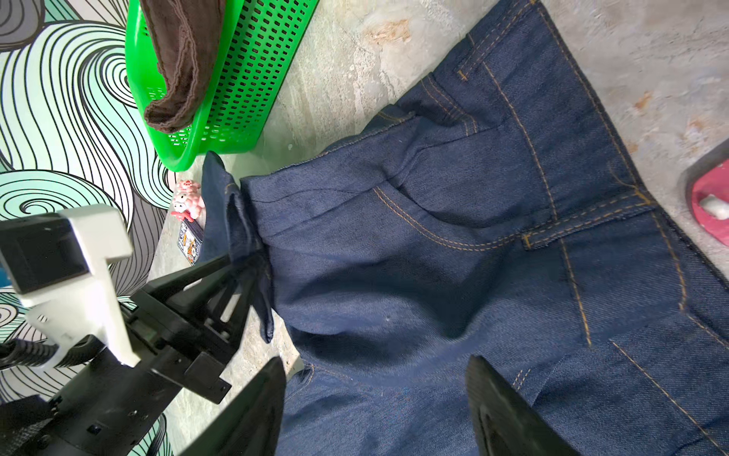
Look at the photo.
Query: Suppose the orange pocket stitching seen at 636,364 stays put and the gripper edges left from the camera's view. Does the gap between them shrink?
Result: no
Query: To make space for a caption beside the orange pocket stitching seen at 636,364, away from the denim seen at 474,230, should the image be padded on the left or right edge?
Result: right
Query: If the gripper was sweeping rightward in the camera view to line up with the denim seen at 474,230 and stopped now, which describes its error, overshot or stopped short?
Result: stopped short
